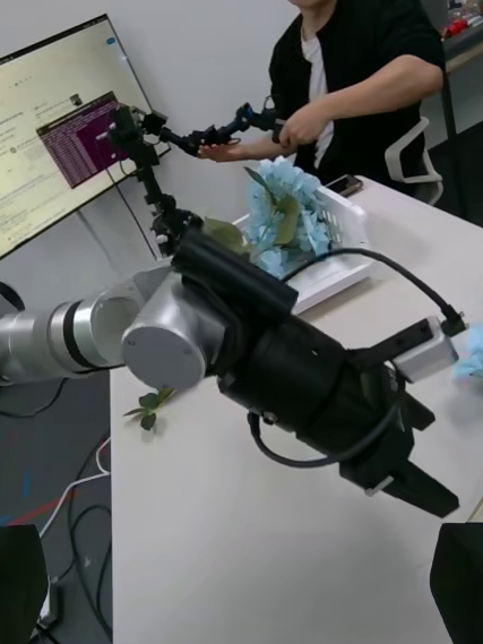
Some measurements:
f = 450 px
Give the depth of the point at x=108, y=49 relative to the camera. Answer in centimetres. 197.0 centimetres
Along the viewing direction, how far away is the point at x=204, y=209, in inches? 100.0 inches
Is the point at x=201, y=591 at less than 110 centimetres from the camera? Yes
